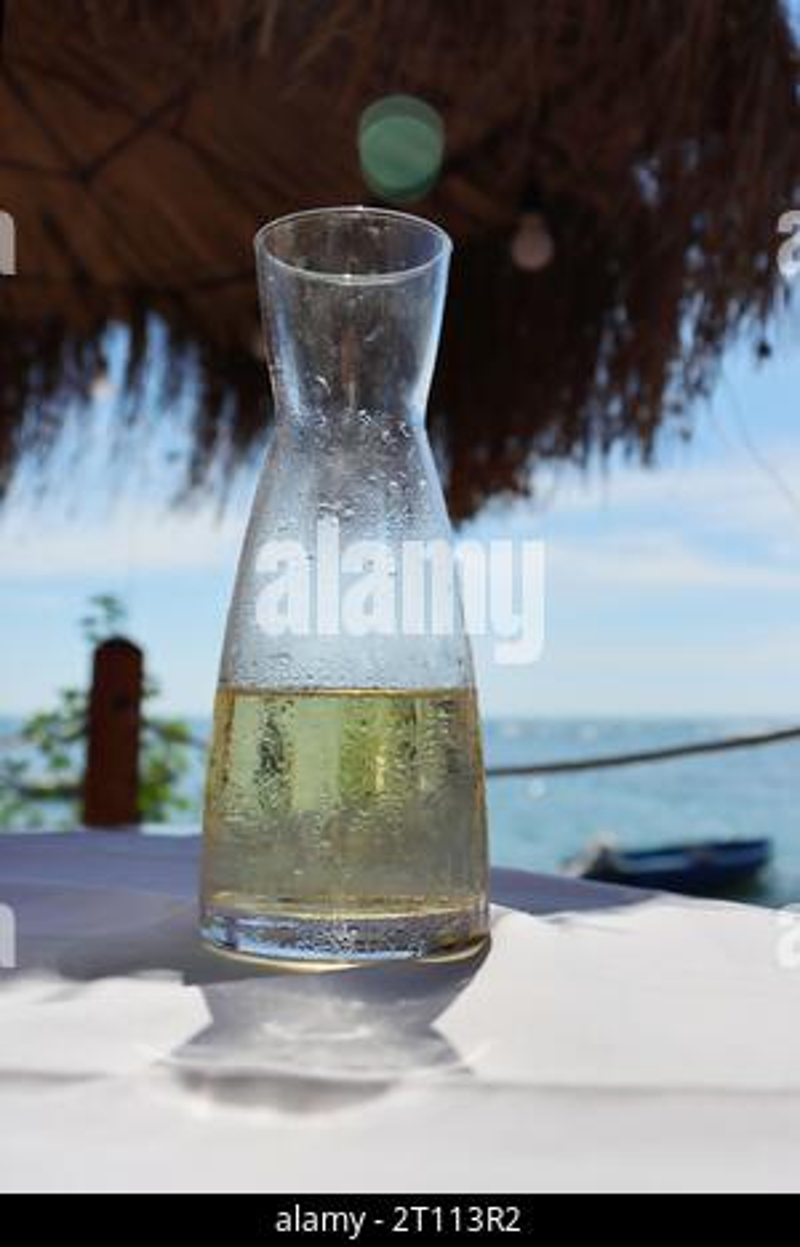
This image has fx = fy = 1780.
Is it more than 110 cm from the camera to the glass carafe?
=> No.
Range to the carafe base?
=> 48.9 cm.
Tell me the distance from the camera to pixel 292,662.
=> 52.6 cm.
I need to know: is pixel 393,806 over 35 cm from the camera?
=> Yes.
How far are the glass carafe at pixel 348,630 and the carafe base at pixel 345,939 from each other?
=> 9.1 cm.
Can you tell how far pixel 430,830 is from the camera?
=> 51.1 cm.
